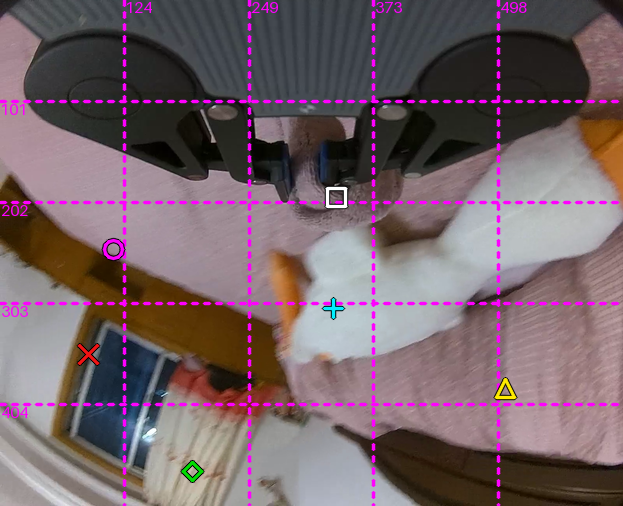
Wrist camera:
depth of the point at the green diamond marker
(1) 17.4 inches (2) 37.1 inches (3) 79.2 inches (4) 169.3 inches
3
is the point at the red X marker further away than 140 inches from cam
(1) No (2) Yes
1
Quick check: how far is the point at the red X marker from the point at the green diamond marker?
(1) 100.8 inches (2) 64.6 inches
2
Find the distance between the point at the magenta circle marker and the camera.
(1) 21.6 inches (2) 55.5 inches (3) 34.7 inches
2
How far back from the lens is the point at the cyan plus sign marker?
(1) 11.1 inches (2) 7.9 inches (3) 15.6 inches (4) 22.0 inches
4
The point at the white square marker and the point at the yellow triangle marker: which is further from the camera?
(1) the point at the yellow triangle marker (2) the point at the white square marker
1
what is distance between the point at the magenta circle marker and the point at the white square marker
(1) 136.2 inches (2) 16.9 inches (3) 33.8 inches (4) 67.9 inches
4
